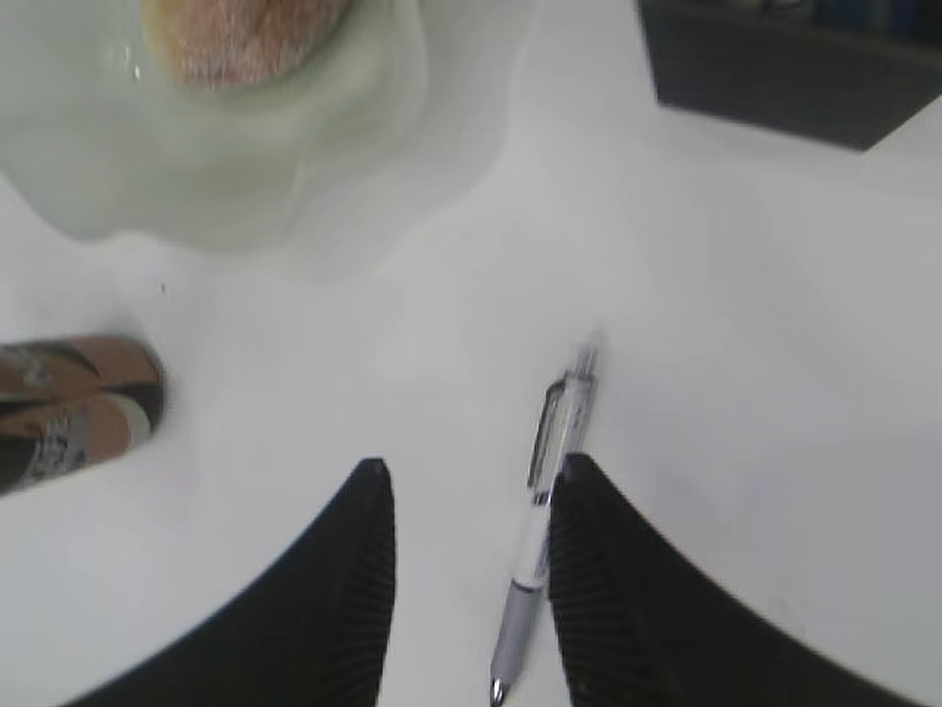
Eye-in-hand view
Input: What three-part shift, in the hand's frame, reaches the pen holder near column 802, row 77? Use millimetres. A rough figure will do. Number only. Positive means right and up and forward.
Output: 83, 55, 82
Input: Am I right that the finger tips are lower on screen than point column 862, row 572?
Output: no
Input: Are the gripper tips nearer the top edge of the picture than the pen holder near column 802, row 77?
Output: no
